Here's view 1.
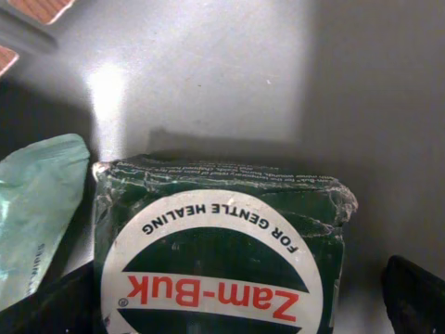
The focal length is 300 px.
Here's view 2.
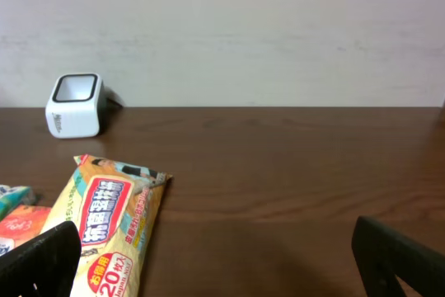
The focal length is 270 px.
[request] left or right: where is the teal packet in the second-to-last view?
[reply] left
